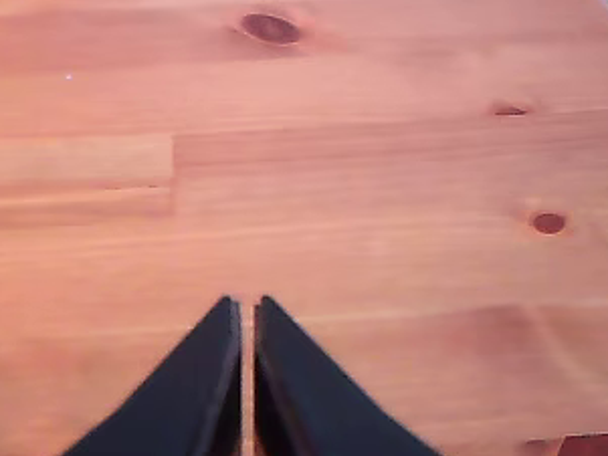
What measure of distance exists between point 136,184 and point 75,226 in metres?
0.029

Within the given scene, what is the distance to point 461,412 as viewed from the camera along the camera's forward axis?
270 mm

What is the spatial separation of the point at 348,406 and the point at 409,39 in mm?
322

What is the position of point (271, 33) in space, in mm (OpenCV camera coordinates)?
(-14, -87, 402)

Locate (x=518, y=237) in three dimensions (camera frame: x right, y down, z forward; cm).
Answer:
(7.2, 0.3, 31.9)

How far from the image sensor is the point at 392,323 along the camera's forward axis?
0.290 m

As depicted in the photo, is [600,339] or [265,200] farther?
[265,200]

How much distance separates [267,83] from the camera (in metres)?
0.375

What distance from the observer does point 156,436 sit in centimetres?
9.2

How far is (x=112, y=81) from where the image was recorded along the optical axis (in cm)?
37.2

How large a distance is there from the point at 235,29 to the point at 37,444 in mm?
214

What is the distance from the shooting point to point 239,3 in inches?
16.51

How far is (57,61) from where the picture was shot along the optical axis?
0.381 metres

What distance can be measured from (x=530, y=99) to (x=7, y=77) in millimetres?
216

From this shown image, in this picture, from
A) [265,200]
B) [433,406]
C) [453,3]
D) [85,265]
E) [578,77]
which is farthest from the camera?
[453,3]

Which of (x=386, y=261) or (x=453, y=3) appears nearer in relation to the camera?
(x=386, y=261)

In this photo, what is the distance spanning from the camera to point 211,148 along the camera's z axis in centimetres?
34.4

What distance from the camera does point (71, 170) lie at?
0.333 metres

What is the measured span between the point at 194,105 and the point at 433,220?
0.108 m

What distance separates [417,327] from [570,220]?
0.075m

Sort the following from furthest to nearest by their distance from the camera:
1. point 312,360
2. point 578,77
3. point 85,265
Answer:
point 578,77
point 85,265
point 312,360

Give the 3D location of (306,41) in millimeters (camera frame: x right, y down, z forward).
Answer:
(1, -82, 398)
